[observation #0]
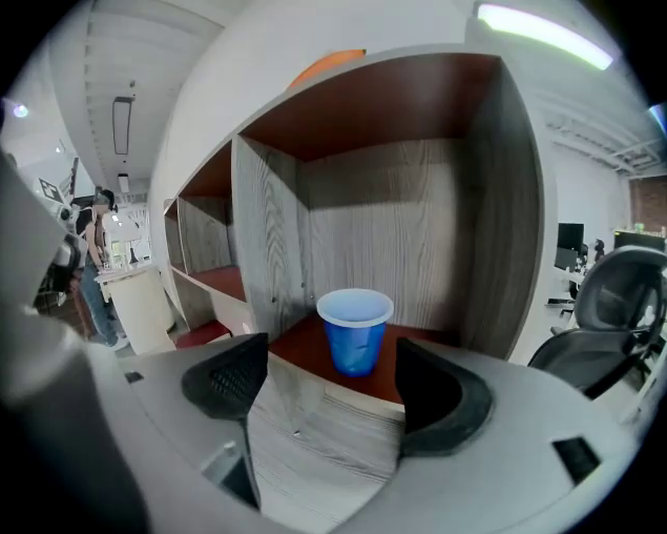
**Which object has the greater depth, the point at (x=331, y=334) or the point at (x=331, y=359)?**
the point at (x=331, y=359)

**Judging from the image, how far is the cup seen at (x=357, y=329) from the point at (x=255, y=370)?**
approx. 8.0 centimeters

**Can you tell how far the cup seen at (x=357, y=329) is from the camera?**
approx. 12.2 centimeters

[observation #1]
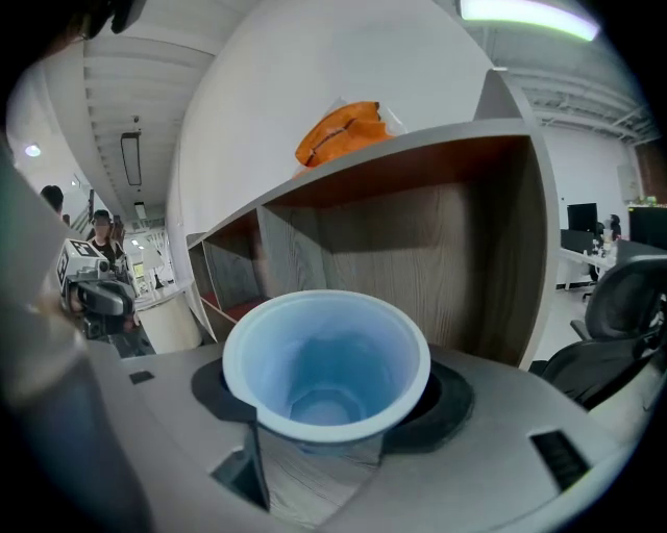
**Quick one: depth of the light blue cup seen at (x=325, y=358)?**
approx. 10.6 centimeters

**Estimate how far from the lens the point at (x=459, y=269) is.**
approx. 18.3 centimeters

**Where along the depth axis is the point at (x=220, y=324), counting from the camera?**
approx. 59.4 centimeters

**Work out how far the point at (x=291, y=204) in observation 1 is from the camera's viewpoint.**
approx. 20.6 centimeters

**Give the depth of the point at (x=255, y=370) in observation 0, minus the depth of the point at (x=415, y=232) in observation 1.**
-14.1 centimeters

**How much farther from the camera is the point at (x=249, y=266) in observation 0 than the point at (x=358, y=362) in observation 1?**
7.1 centimeters

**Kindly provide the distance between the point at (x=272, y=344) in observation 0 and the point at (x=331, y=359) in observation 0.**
approx. 8.7 centimeters

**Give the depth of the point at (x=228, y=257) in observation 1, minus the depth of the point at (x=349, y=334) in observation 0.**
27.8 centimeters

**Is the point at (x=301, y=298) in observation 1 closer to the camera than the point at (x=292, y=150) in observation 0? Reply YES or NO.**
YES

